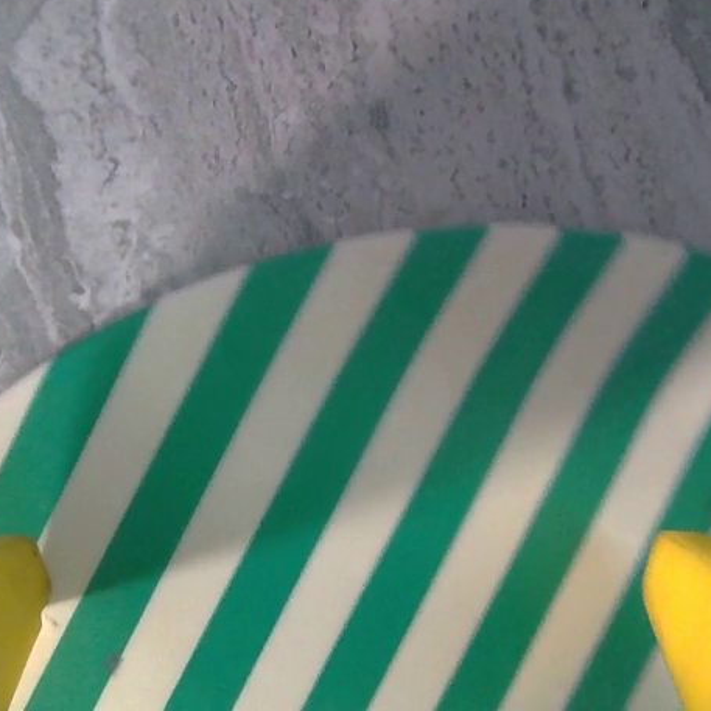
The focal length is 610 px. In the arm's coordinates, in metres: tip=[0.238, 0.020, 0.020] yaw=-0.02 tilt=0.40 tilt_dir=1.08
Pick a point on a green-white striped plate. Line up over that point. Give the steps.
Green-white striped plate: at (367, 473)
Spot straight below the gripper: (333, 549)
Offset right in the image ≈ 0.006 m
Offset up in the image ≈ 0.012 m
Image right, in the arm's axes = (cos(yaw), sin(yaw)) = (cos(-0.02), sin(-0.02)) = (1.000, -0.020)
Image up, in the arm's axes = (-sin(yaw), cos(yaw)) = (0.020, 1.000)
Move = offset right × image right + offset up × image up = 0.006 × (1.000, -0.020) + 0.012 × (0.020, 1.000) = (0.006, 0.012) m
New position = tip + move = (0.238, 0.020) + (0.006, 0.012) = (0.244, 0.032) m
Distance to move = √(0.006² + 0.012²) = 0.013 m
Lined up to begin with (within 0.02 m)? 0.013 < 0.02, so yes
